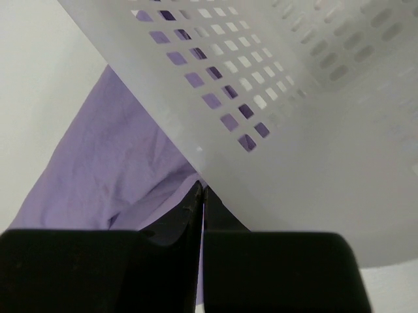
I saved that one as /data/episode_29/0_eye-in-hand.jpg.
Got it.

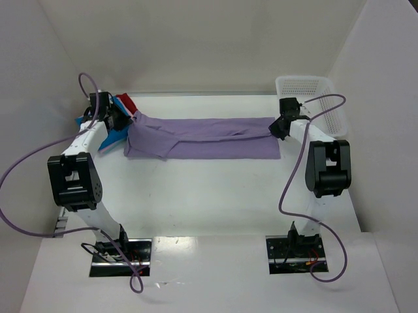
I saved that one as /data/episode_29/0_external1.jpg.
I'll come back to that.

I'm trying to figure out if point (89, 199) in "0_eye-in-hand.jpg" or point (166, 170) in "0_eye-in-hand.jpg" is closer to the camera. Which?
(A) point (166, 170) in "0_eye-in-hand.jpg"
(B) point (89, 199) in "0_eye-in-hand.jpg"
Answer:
(A) point (166, 170) in "0_eye-in-hand.jpg"
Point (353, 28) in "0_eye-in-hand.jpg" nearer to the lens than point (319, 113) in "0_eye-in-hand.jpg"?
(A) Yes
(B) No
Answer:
(A) Yes
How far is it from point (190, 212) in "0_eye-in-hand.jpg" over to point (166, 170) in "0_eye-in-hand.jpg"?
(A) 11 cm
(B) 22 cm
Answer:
(A) 11 cm
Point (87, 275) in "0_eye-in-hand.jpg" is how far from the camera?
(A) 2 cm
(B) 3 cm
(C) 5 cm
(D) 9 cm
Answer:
(B) 3 cm
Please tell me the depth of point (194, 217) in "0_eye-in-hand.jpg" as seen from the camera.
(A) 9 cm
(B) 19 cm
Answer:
(A) 9 cm
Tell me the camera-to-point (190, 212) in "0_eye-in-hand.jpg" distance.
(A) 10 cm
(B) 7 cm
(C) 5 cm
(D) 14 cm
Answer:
(A) 10 cm
